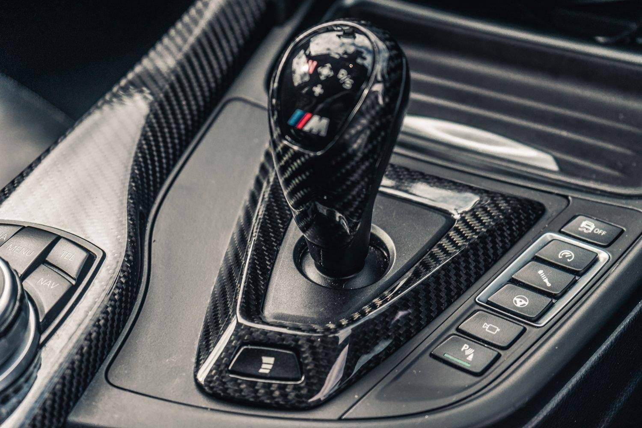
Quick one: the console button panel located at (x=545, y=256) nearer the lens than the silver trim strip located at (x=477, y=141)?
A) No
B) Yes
B
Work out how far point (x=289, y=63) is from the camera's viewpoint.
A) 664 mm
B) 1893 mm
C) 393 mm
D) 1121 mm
C
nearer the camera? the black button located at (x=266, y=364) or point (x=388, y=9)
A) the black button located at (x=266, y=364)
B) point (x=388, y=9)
A
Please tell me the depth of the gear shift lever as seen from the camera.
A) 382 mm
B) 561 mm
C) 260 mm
A
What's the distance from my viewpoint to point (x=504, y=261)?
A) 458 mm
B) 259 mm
A
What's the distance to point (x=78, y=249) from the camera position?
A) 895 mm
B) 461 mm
B
